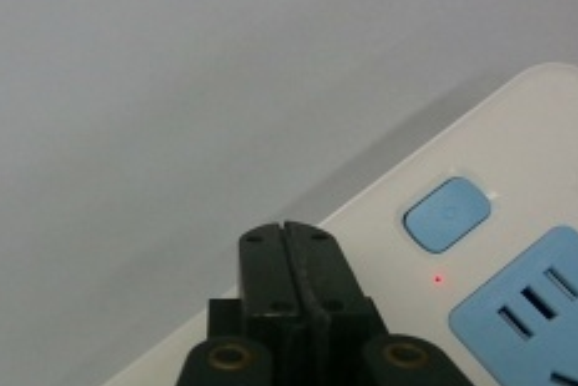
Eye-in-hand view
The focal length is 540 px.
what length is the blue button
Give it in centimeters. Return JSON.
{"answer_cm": 1.8}
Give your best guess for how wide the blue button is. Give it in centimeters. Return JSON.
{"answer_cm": 1.1}
